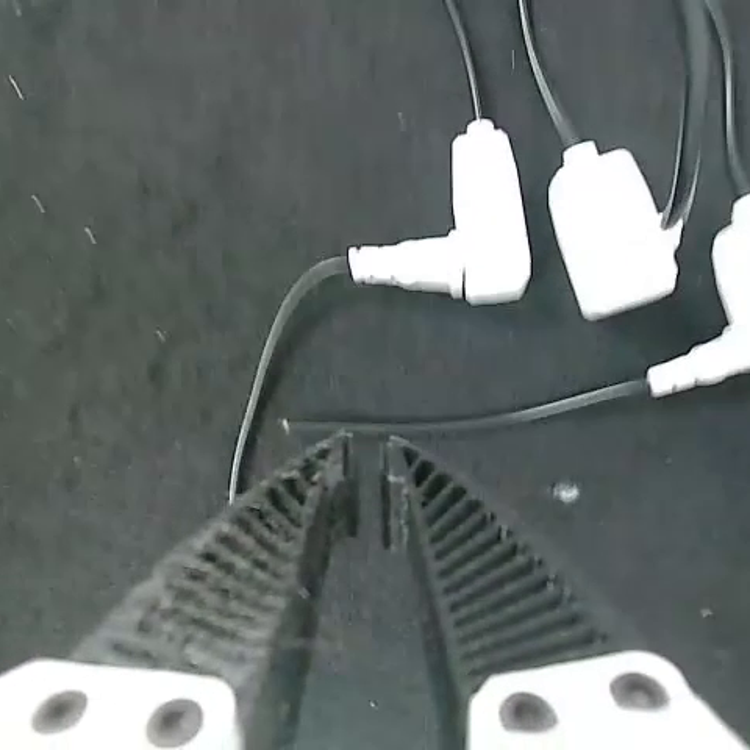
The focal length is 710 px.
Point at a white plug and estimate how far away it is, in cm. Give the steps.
Location: (617, 250)
Edge pixels: (588, 142), (643, 305)
Apparent span = sqrt((643 - 588)**2 + (305 - 142)**2) = 172 px
Real span ~ 5.9 cm
Distance from the camera = focal length * real span / apparent span = 710 * 5.9 / 172 = 24.4 cm
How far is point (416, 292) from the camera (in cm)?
25.4
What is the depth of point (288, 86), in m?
0.257
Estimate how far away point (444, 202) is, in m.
0.255
